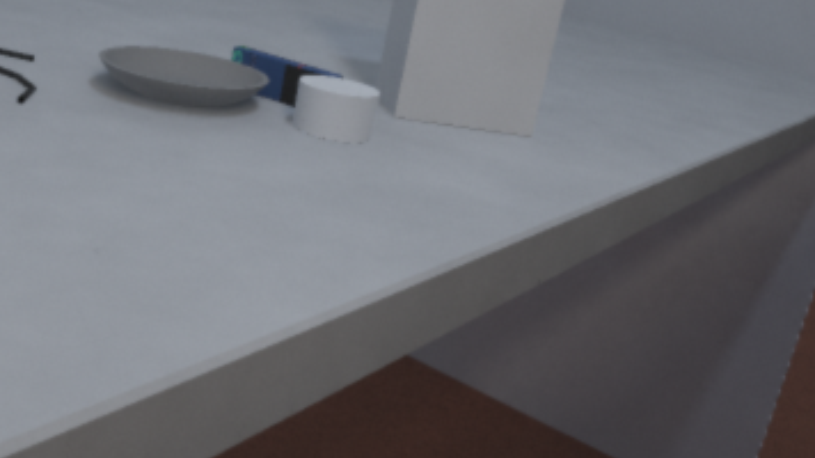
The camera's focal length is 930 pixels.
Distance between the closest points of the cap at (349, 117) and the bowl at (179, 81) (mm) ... 16
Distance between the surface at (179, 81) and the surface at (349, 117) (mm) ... 99
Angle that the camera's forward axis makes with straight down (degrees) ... 71
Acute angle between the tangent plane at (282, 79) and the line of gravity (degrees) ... 0
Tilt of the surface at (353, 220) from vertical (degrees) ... 90
